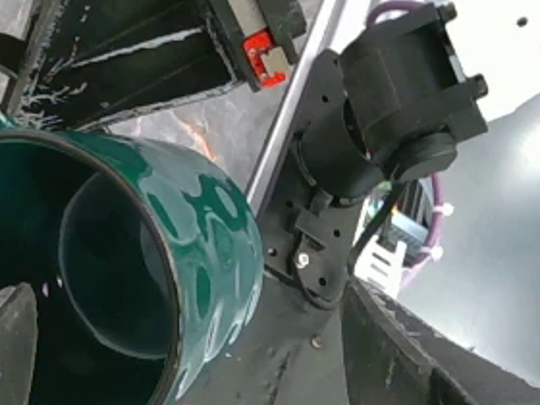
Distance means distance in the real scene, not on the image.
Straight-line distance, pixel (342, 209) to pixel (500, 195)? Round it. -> approx. 18 centimeters
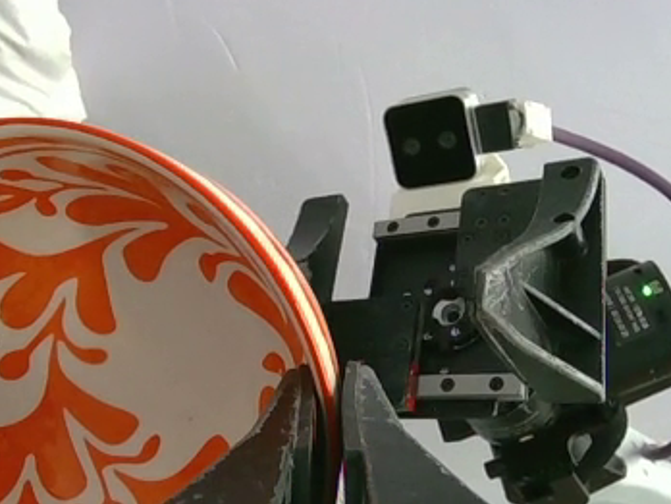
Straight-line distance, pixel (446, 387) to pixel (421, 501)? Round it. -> approx. 22 centimeters
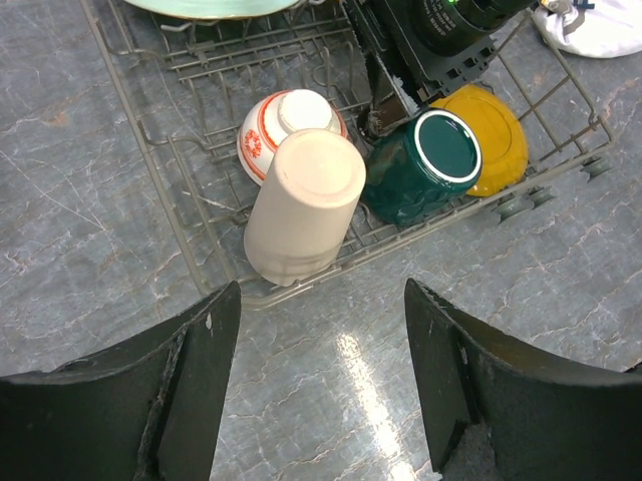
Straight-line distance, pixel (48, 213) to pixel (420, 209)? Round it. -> approx. 33 centimeters
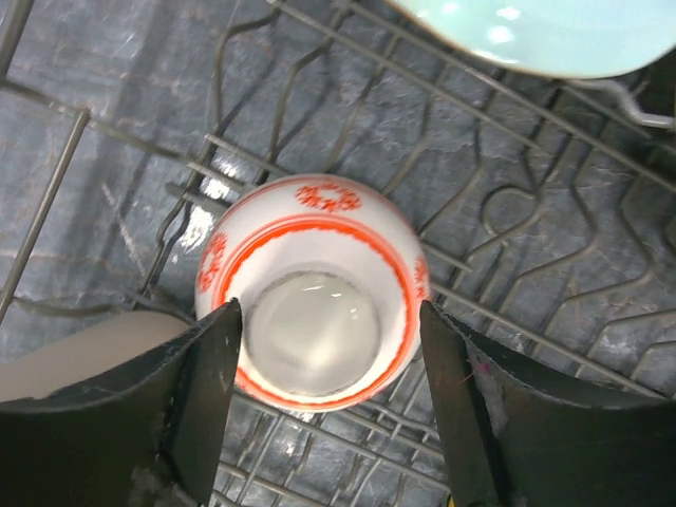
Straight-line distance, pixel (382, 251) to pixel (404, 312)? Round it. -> approx. 3 centimeters
